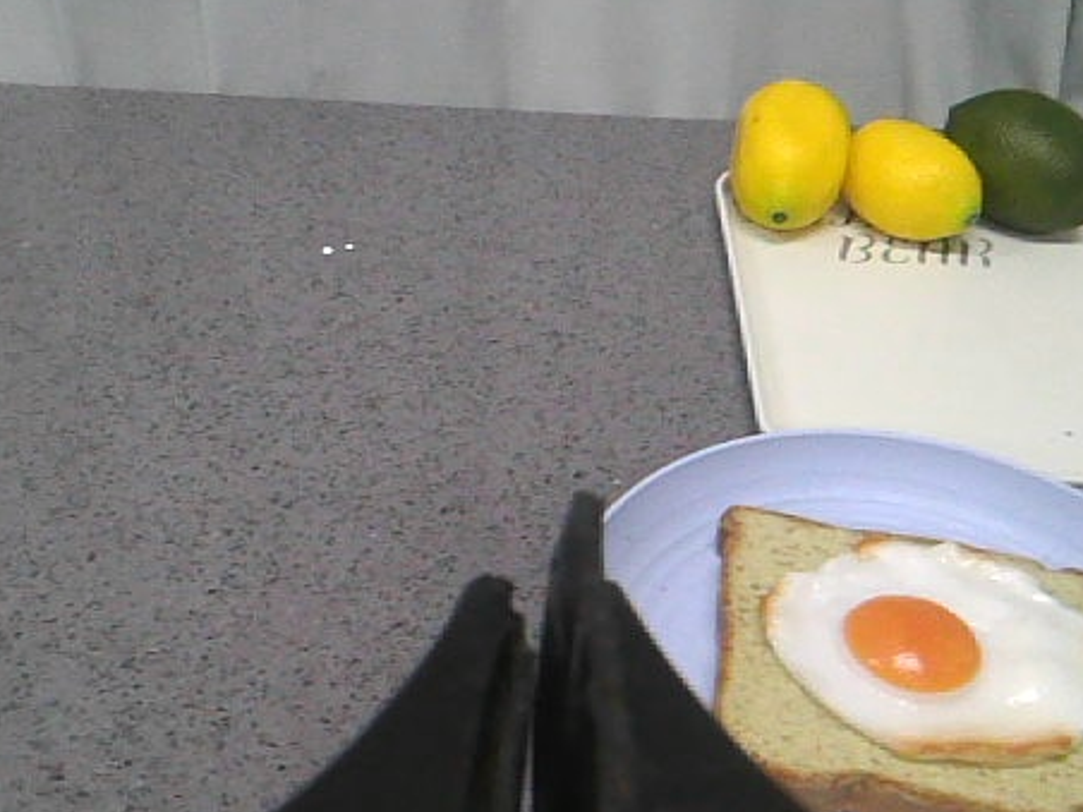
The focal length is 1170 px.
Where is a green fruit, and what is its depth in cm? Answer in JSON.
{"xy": [1036, 149], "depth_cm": 59.8}
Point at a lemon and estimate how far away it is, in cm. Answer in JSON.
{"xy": [914, 183], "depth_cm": 59.4}
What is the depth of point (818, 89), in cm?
61.7
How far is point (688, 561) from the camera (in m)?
0.419
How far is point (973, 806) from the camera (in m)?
0.331
